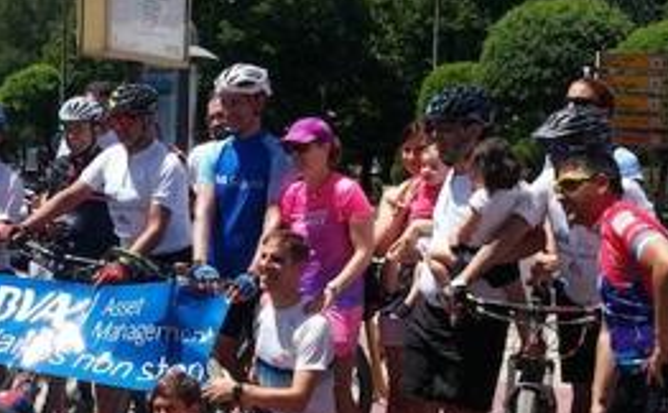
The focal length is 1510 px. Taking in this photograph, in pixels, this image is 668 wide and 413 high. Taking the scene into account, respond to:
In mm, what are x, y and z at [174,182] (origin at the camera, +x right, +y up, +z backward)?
(-793, 120, -7490)

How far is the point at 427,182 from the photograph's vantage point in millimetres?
7874

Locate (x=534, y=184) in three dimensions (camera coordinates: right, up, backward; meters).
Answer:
(0.87, 0.09, -6.57)

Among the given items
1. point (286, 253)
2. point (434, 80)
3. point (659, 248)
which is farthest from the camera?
point (434, 80)

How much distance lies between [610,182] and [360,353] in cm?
318

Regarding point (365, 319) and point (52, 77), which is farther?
point (52, 77)

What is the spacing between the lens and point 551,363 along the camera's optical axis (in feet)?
19.7

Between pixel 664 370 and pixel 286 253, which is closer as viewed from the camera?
pixel 664 370

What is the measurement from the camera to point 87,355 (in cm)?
705

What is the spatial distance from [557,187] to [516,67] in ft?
121

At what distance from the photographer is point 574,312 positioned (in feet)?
18.6

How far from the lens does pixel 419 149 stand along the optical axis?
8517 millimetres

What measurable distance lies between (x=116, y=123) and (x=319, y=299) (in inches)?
63.7

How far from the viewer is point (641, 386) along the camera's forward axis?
5279mm

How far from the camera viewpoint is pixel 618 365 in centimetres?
530

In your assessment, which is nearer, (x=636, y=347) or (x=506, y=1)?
(x=636, y=347)

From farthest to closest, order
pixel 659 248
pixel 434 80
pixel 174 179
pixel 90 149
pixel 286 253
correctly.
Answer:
pixel 434 80
pixel 90 149
pixel 174 179
pixel 286 253
pixel 659 248

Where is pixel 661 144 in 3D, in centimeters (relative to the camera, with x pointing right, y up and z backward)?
(388, 74, -1799)

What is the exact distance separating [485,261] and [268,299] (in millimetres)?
943

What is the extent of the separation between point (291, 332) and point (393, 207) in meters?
1.88

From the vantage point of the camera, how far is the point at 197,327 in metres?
6.79

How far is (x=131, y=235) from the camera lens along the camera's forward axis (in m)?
7.64

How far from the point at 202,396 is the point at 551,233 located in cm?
168
